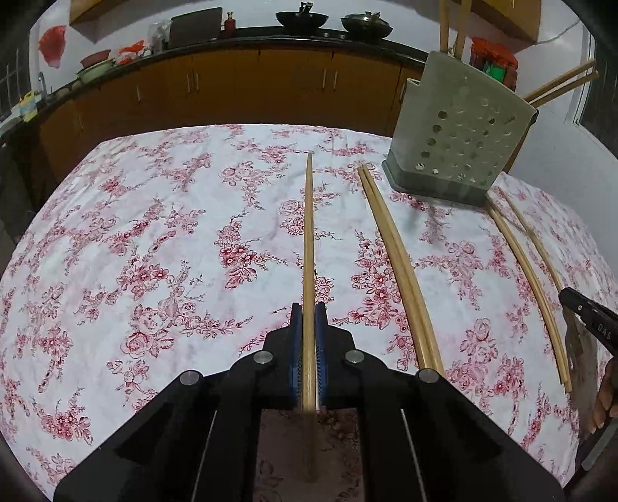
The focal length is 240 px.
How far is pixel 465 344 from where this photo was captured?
4.90 inches

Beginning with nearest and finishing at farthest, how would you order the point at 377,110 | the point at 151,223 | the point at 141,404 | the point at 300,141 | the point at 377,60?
the point at 141,404 → the point at 151,223 → the point at 300,141 → the point at 377,60 → the point at 377,110

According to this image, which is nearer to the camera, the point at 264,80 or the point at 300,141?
the point at 300,141

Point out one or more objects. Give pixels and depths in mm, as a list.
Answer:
- single wooden chopstick [308, 232]: 169 mm
- floral tablecloth [155, 239]: 154 mm
- perforated green utensil holder [459, 128]: 161 mm

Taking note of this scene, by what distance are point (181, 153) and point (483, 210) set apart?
36.9 cm

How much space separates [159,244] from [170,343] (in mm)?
79

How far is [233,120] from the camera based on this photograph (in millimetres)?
1209

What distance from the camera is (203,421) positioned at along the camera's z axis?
0.186ft

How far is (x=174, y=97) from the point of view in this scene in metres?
1.032

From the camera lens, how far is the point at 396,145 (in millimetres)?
216

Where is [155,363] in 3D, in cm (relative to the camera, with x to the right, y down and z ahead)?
(-8.5, 6.2, 10.1)

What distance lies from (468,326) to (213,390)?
159 mm

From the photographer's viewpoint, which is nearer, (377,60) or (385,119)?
(377,60)

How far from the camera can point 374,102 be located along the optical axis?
1.127m

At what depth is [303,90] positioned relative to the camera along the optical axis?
1086 mm

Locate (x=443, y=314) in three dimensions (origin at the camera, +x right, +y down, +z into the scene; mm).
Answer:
(91, 43, 138)

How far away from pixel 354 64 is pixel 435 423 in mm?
1391

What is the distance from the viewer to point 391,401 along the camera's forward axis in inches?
2.26
